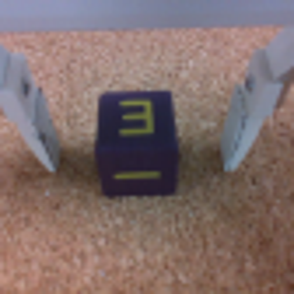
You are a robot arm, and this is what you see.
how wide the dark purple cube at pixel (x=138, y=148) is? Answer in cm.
3.3 centimeters
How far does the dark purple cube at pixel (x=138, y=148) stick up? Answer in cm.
3.5 centimeters
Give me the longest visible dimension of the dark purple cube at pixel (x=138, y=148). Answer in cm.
4.6 centimeters
